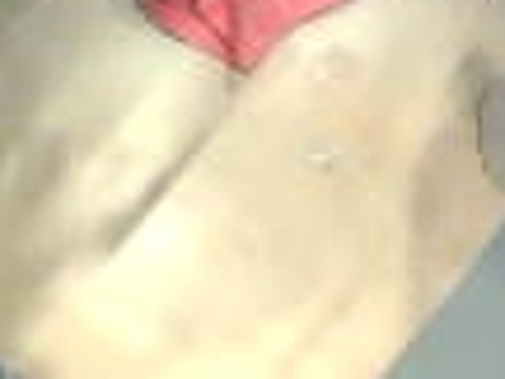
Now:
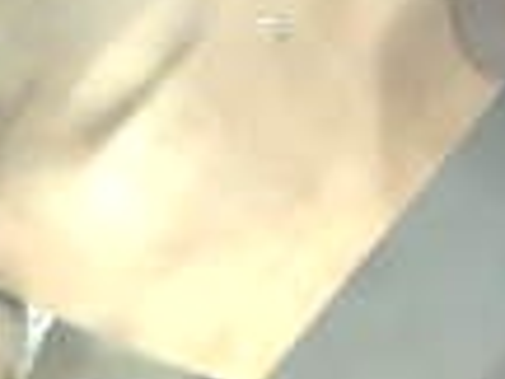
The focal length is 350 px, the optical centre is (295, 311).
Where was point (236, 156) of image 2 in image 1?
[277, 277]
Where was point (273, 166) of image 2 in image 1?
[311, 285]
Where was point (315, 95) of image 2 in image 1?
[353, 220]
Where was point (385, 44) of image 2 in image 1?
[417, 169]
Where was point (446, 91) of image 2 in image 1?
[467, 209]
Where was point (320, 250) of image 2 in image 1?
[347, 360]
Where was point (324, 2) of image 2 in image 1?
[366, 130]
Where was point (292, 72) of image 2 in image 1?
[333, 198]
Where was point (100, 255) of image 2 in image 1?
[141, 362]
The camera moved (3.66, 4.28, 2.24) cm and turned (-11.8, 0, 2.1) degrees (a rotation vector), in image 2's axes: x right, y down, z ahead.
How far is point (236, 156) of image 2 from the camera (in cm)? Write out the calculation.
Match in image 1: (277, 277)
Lens distortion: too large to triangulate
Estimated depth ≈ 32.0 cm
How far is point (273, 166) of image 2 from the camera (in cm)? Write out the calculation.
Match in image 1: (311, 285)
Lens distortion: too large to triangulate
Estimated depth ≈ 34.1 cm
